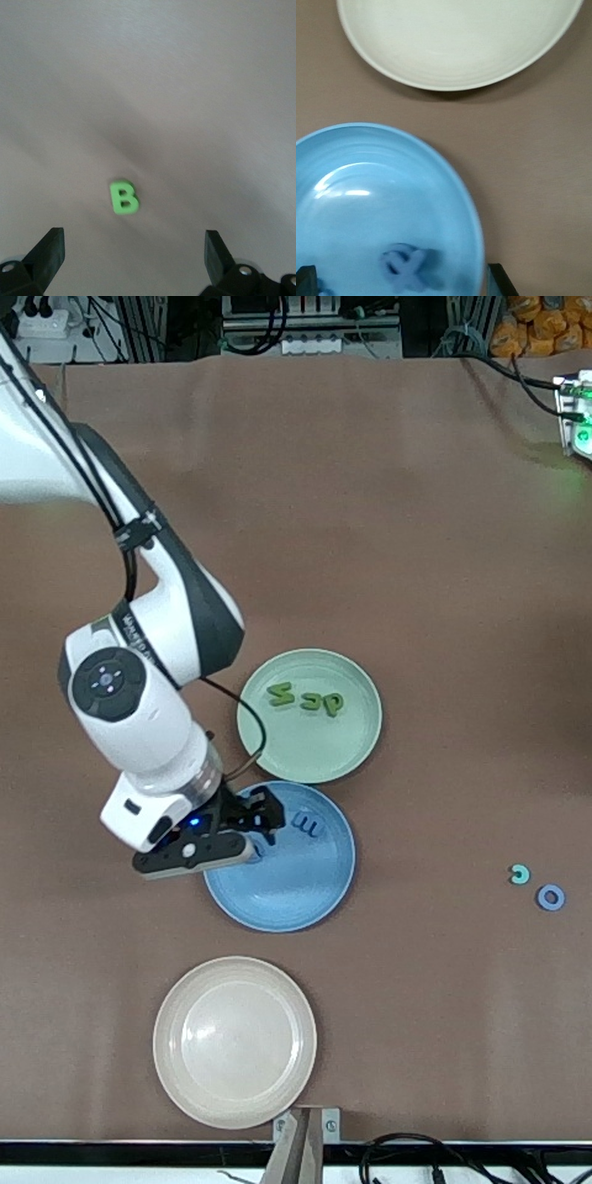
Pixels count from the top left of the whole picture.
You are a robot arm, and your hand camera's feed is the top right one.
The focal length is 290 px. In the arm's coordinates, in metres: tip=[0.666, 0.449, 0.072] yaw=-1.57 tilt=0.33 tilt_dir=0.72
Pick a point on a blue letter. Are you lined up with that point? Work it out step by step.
Blue letter: pixel (405, 269)
Where the gripper would land: (423, 251)
Error right in the image ≈ -0.014 m
Error up in the image ≈ -0.014 m
Image right, in the arm's axes = (cos(yaw), sin(yaw)) = (cos(-1.57), sin(-1.57)) = (0.001, -1.000)
Image up, in the arm's axes = (-sin(yaw), cos(yaw)) = (1.000, 0.001)
Move = error right × image right + error up × image up = -0.014 × (0.001, -1.000) + (-0.014) × (1.000, 0.001) = (-0.014, 0.014) m
Goal = tip + move = (0.666, 0.449) + (-0.014, 0.014) = (0.652, 0.463) m
Distance to move = √((-0.014)² + 0.014²) = 0.01980 m
Lined up (within 0.02 m)? 0.01980 < 0.02, so yes
